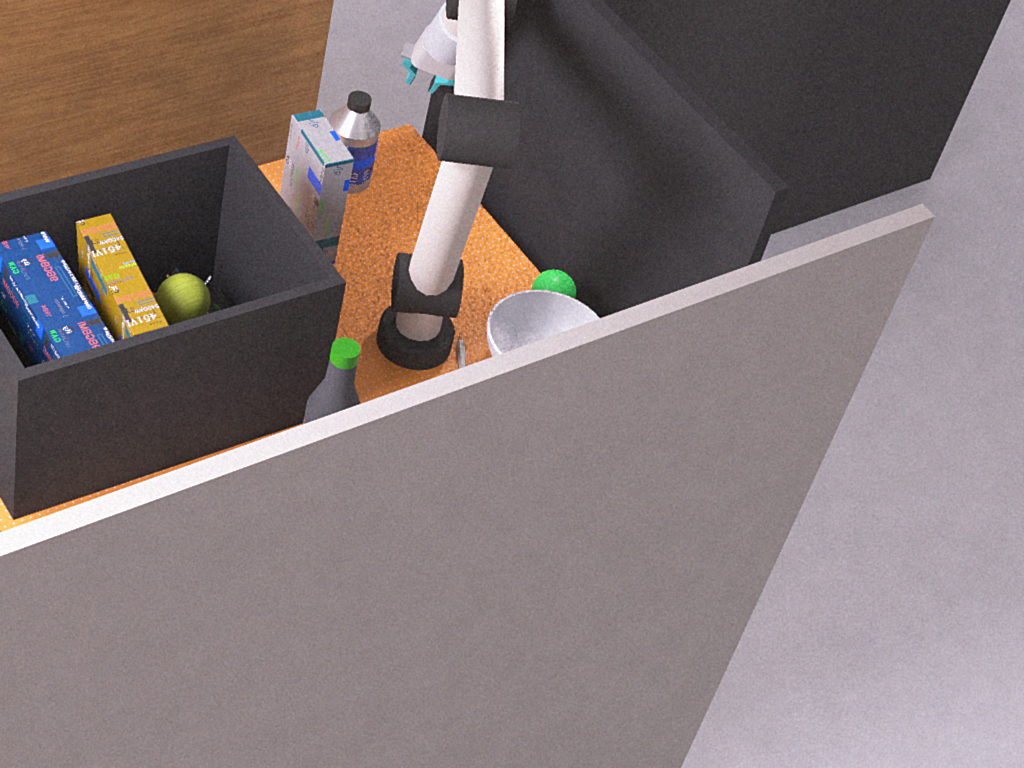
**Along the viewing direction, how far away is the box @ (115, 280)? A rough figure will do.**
I'd say 2.2 metres.

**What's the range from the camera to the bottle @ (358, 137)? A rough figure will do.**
Close to 2.6 metres.

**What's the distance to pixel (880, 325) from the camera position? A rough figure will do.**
Roughly 2.1 metres from the viewpoint.

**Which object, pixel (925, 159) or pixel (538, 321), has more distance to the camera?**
Pixel (925, 159) is deeper.

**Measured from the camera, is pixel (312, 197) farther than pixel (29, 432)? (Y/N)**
Y

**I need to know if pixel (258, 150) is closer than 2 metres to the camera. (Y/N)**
N

